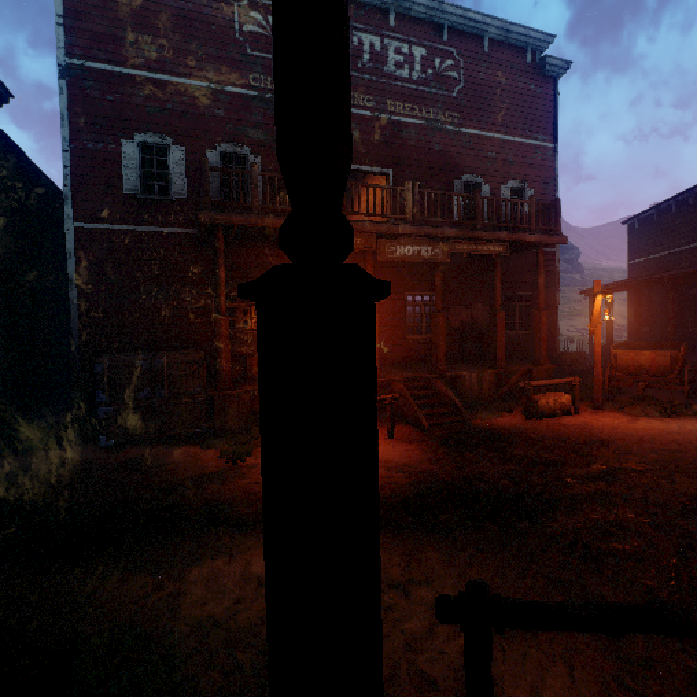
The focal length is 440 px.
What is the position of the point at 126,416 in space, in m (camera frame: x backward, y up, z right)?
(-9.53, -1.40, -4.58)

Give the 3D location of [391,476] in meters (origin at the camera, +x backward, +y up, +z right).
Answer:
(-7.04, -2.04, 0.71)

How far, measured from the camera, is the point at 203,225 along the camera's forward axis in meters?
9.87

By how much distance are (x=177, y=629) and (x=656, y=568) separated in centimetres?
447

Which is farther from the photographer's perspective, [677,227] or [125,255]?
[677,227]

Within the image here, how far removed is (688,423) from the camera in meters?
9.44

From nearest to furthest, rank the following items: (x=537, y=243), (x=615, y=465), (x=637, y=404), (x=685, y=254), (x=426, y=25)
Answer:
(x=615, y=465)
(x=637, y=404)
(x=537, y=243)
(x=426, y=25)
(x=685, y=254)

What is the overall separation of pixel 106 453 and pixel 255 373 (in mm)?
3848

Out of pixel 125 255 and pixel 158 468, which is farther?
pixel 125 255

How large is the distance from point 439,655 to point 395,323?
11582mm

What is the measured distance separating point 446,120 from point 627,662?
15.4 meters

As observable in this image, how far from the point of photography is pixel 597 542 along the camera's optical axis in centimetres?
476

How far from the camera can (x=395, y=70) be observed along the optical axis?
13.9 metres

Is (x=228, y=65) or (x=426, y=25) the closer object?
(x=228, y=65)

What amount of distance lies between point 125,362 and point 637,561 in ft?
30.8

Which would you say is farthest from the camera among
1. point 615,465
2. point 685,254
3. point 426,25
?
point 685,254

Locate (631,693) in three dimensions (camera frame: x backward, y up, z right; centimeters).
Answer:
(-288, -230, 190)

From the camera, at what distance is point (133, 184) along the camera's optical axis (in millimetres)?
11684

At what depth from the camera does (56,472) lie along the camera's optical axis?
801cm

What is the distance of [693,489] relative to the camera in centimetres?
602

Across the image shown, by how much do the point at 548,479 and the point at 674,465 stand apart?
2.32 m

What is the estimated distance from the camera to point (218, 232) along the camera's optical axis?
389 inches

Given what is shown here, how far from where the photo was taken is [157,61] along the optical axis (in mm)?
11738
